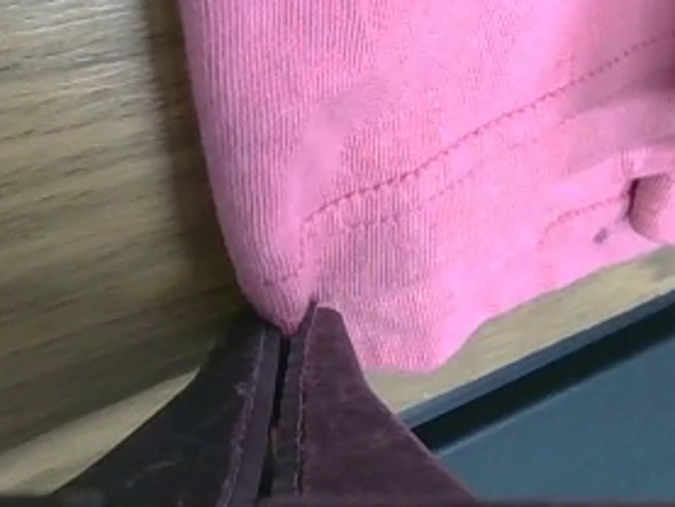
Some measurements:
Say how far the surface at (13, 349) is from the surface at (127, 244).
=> Roughly 21 mm in a straight line.
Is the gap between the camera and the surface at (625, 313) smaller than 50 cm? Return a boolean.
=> true
